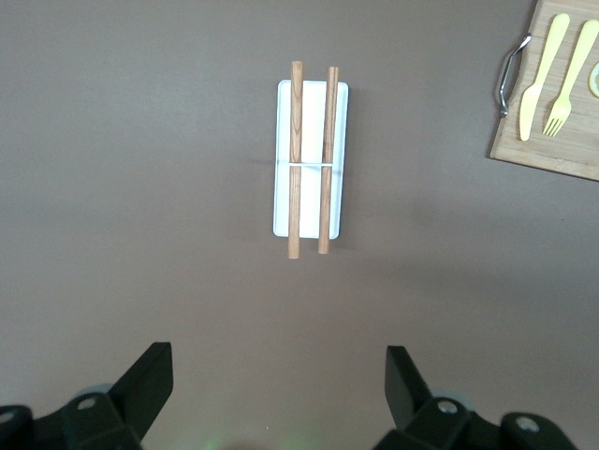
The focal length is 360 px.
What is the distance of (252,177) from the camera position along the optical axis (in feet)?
1.91

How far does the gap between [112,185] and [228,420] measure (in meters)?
0.47

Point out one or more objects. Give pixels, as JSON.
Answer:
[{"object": "white tray", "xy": [312, 159]}]

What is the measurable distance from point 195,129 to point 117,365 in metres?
0.45

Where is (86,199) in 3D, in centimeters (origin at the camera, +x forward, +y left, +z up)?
(59.8, 35.9, 4.9)

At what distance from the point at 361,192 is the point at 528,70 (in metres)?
0.30

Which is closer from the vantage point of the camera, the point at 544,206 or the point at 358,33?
the point at 358,33

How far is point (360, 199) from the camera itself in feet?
1.92

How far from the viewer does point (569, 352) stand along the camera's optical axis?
2.051 feet

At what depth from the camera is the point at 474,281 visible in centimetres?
60.6

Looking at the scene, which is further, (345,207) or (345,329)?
(345,329)

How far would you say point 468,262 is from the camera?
0.60 meters

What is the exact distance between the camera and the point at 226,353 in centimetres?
64.7

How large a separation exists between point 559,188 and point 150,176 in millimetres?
655

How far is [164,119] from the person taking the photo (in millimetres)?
568

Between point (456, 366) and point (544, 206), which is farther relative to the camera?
point (456, 366)

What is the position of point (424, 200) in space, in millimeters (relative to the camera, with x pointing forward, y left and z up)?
(581, -196, 46)

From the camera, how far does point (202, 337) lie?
643 millimetres
